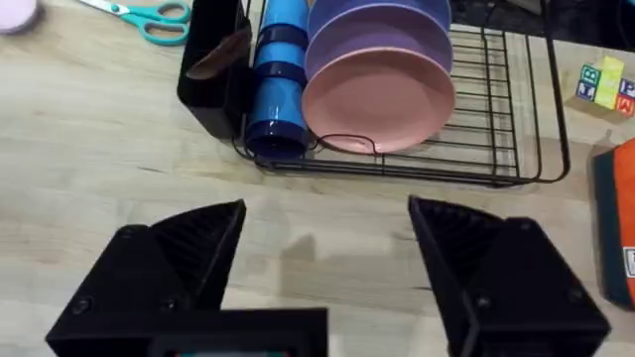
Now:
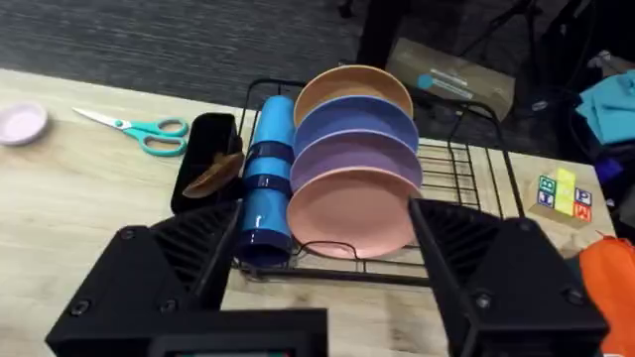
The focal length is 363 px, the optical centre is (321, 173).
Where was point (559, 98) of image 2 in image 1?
out of view
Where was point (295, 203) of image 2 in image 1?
[310, 92]
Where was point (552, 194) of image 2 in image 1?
[593, 86]
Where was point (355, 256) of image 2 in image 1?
[374, 150]
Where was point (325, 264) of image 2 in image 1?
[342, 158]
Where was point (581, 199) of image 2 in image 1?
[627, 92]
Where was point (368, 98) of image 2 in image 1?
out of view
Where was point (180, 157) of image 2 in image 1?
[184, 45]
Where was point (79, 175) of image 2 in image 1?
[82, 66]
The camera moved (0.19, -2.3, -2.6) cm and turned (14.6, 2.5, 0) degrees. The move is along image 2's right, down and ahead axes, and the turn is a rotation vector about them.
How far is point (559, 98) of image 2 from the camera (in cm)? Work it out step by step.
Same point in image 1: out of view, so can't triangulate
Depth ≈ 208.6 cm
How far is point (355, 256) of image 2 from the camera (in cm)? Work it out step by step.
Same point in image 1: (374, 150)
Lens distortion: small
With the camera's turn undone = (374, 150) rotated by (-14.6, -2.5, 0) degrees = (359, 243)
Parallax in y = 243 − 256 = -13 px
Pixels from centre = 243 − 173 = 70 px
Depth = (focal length × move down − pixels from centre × move ahead) / parallax = (363 × (-2.3) − 70 × (-2.6)) / (-13) = (-834.9 − (-182)) / (-13) = -652.9 / (-13) = 50.2 cm
